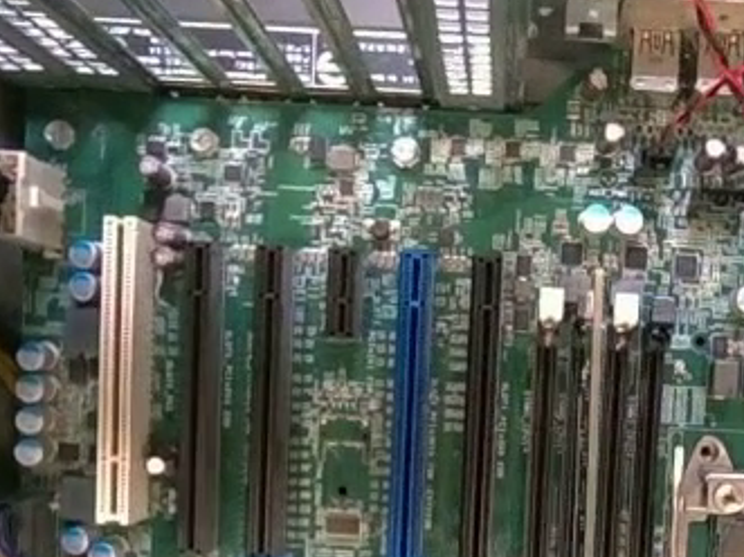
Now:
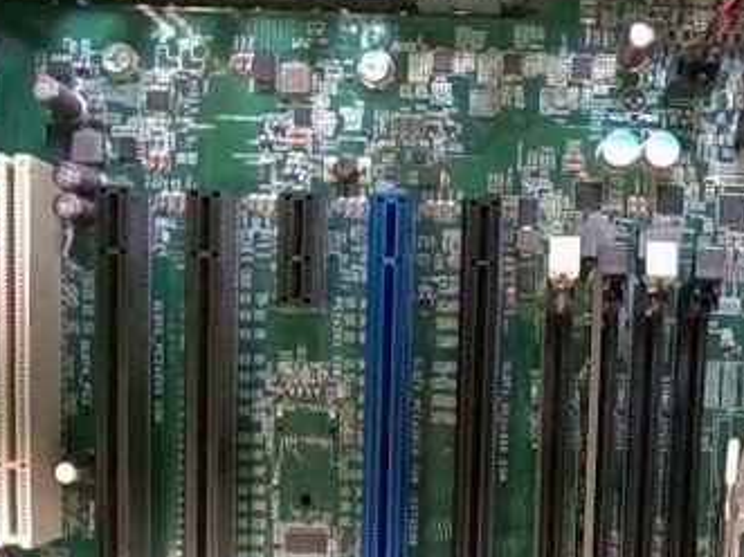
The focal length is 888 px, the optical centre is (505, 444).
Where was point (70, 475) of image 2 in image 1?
[160, 467]
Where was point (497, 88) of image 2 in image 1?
[501, 168]
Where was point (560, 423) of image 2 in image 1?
[547, 432]
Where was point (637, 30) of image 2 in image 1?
[610, 128]
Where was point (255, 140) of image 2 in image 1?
[308, 205]
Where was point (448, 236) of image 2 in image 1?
[460, 284]
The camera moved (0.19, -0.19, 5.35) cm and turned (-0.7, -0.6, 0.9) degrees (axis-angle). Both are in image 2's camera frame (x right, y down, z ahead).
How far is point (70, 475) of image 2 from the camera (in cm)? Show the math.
In image 1: (160, 467)
Lens distortion: small
With the camera's turn undone = (160, 467) rotated by (0.7, 0.6, -0.9) degrees = (171, 461)
Shift in x = 171 − 70 = 101 px
Pixels from centre = 171 − 505 = -334 px
Depth = (focal length × move right − pixels from centre × move ahead) / shift = (888 × 0.19 − (-334) × 5.35) / 101 = (168.72 − (-1786.9)) / 101 = 1955.62 / 101 = 19.4 cm
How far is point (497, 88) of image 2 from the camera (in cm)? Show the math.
In image 1: (501, 168)
Lens distortion: small
With the camera's turn undone = (501, 168) rotated by (0.7, 0.6, -0.9) degrees = (506, 156)
Shift in y = 156 − 88 = 68 px
Pixels from centre = 156 − 444 = -288 px
Depth = (focal length × move down − pixels from centre × move ahead) / shift = (888 × (-0.19) − (-288) × 5.35) / 68 = (-168.72 − (-1540.8)) / 68 = 1372.08 / 68 = 20.2 cm
